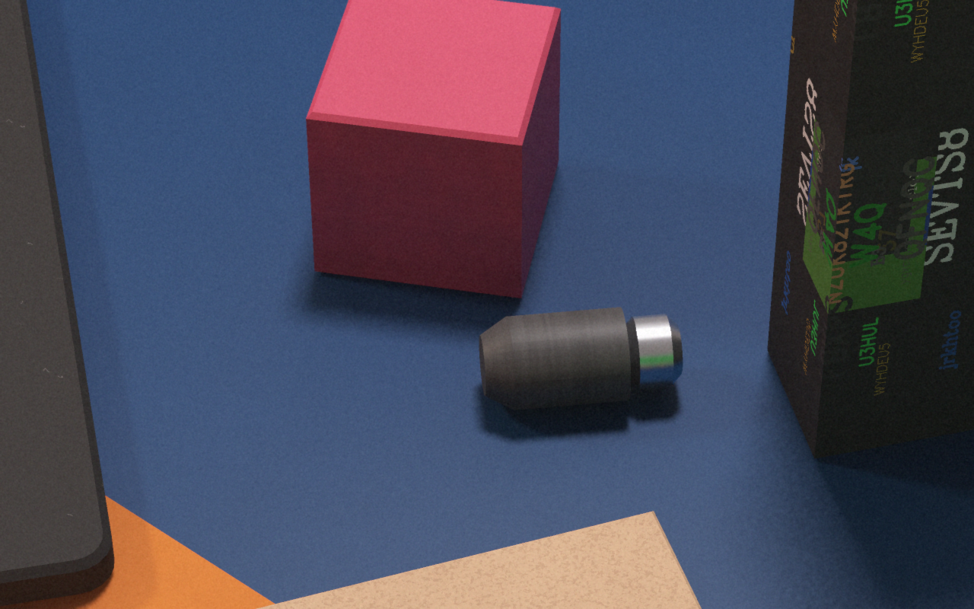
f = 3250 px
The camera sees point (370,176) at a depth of 0.833 m.
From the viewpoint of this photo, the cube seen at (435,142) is 0.821 m away.
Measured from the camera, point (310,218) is 0.878 m away.
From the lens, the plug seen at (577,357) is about 0.810 m away.
